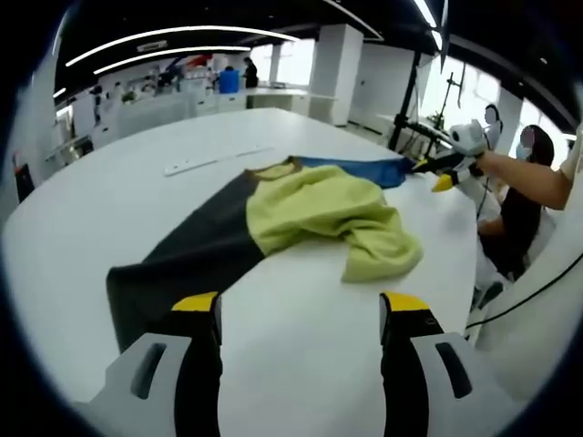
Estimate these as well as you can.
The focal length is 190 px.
Operator: How much depth separates the garment near (273, 228) from the spot at pixel (229, 191)? Report lengths in cm. Just the number.
Robot: 8.8
Operator: how far away is the white table near (301, 365) from the camera in this shot
Report lengths in cm. Just the number.
Robot: 13.7
Operator: Tell me how far it is between the garment near (273, 228) and the white table near (301, 365). Report lengths in cm. Just the number.
Robot: 15.8
